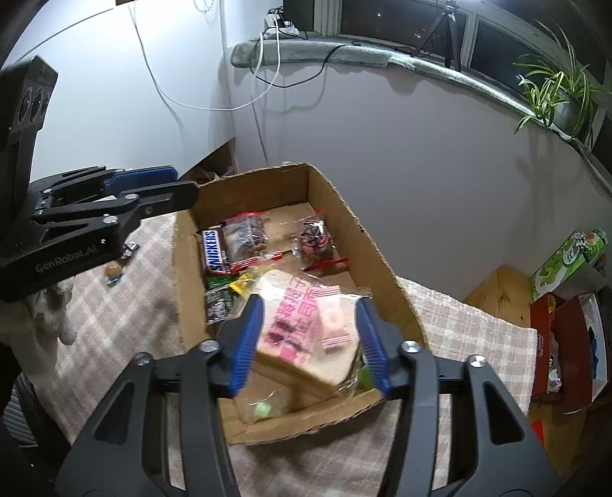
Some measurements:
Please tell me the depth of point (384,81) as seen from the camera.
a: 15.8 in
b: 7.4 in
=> a
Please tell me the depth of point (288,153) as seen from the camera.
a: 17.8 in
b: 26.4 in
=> b
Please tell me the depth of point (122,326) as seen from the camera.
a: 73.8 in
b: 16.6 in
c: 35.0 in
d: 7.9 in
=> d
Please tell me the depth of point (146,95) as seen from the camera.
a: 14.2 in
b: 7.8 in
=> a
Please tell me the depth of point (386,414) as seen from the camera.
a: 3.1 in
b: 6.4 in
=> b
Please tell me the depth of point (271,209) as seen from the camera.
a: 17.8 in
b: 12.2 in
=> b
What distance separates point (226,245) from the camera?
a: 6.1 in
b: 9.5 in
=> b
